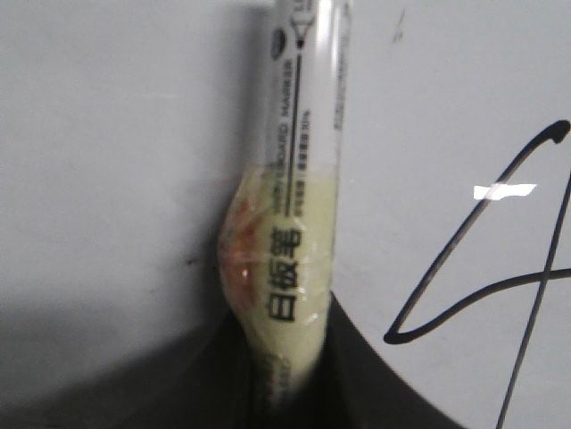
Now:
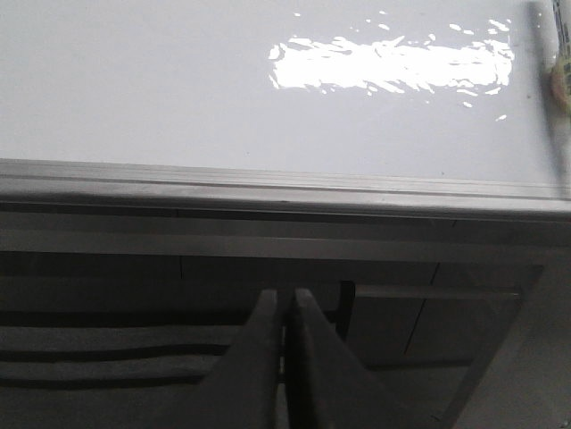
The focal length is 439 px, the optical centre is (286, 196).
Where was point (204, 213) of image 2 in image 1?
out of view
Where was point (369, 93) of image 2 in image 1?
out of view
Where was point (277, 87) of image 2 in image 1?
out of view
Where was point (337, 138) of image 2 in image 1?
out of view
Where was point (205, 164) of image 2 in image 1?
out of view
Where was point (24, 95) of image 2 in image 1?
out of view
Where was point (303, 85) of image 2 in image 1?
out of view
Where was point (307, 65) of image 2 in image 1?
out of view
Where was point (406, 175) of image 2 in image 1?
out of view
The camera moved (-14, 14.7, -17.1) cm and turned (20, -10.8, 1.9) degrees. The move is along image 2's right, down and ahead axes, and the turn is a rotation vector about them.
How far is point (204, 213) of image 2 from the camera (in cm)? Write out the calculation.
In image 1: out of view, so can't triangulate
Depth by eye: about 24.2 cm
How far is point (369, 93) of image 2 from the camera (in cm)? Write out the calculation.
In image 1: out of view, so can't triangulate
Depth by eye: about 25.8 cm
